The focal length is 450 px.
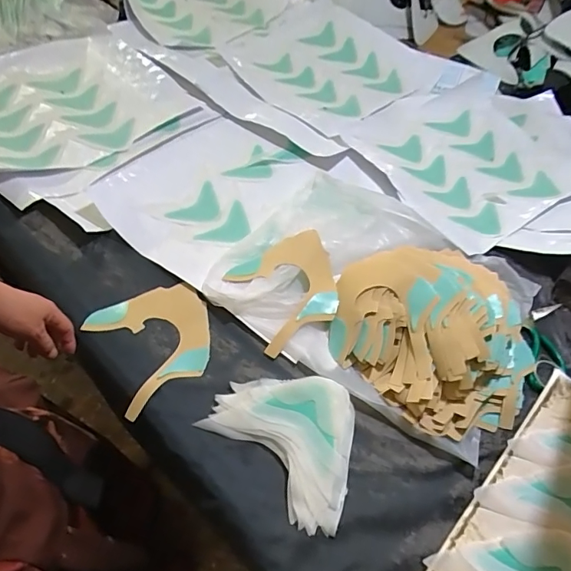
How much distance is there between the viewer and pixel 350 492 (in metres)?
0.562

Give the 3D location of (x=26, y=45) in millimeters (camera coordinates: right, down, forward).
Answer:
(-628, -581, 1094)

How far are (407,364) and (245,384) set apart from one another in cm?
22.7

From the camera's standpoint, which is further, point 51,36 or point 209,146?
point 51,36

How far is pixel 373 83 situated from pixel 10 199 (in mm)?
868

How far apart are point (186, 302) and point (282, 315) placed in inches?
6.04

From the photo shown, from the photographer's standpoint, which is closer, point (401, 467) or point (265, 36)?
point (401, 467)

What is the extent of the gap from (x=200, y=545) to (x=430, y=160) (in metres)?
1.110

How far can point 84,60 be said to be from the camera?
105.1cm

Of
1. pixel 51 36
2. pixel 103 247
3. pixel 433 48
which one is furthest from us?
pixel 433 48

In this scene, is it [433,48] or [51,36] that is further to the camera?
[433,48]

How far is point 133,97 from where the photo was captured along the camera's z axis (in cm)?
101.5

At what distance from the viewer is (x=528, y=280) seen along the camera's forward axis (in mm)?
766

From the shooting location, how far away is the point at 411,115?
1063mm

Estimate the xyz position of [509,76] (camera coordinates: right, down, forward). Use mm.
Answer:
(564, -525, 1134)

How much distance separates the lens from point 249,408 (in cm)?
59.6

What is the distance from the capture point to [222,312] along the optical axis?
68.9 centimetres

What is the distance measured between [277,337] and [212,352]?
100 millimetres

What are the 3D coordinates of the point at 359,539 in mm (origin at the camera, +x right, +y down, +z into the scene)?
(87, 299, 523)

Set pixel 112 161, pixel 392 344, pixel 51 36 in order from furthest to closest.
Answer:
pixel 51 36, pixel 112 161, pixel 392 344

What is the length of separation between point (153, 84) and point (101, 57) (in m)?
0.136

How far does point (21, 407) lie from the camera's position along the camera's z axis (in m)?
0.421

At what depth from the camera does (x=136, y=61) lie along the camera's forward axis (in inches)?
41.46
